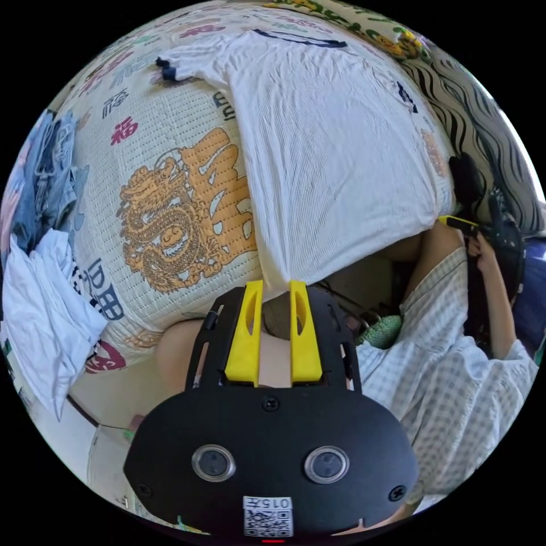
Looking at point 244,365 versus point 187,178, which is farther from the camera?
point 187,178

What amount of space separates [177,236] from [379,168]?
11.66 inches

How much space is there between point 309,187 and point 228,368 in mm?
188

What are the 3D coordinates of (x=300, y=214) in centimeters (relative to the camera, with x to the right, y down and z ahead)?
(2.8, -7.2, 17.0)

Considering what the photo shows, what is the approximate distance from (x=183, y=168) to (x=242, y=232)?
0.098 m

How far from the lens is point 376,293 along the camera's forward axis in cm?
86.4

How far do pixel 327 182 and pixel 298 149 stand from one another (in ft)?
0.179

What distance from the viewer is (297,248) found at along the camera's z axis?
179 millimetres

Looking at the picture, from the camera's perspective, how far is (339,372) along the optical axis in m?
0.059

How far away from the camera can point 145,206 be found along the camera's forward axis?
124mm

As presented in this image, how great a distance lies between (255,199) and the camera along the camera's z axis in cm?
14.9

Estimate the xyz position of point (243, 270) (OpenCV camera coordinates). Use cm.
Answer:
(-3.3, -0.9, 16.9)

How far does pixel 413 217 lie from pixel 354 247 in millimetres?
180

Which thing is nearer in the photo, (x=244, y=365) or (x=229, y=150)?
(x=244, y=365)

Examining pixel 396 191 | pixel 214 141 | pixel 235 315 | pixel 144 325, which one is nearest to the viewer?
pixel 235 315

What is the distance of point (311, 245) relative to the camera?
0.184 meters

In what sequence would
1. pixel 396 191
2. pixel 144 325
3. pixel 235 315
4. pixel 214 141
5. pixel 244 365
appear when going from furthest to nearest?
pixel 396 191 → pixel 144 325 → pixel 214 141 → pixel 235 315 → pixel 244 365

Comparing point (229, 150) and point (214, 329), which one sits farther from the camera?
point (229, 150)

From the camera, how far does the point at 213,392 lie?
4.7cm

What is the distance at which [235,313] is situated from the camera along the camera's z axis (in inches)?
3.48

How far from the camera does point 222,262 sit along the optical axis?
6.31 inches

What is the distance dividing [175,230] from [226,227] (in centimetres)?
5.4

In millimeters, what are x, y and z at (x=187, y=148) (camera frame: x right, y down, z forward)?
(-95, -142, 124)
